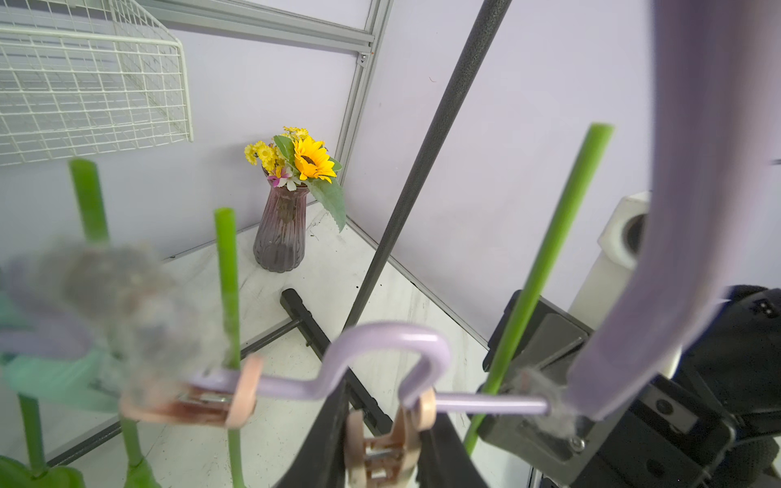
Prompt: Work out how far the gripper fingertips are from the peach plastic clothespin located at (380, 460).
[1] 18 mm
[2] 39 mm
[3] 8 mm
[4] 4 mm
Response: 1

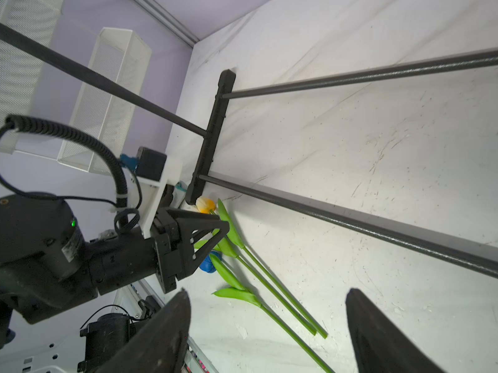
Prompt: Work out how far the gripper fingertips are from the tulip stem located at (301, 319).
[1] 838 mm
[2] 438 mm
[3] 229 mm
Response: 3

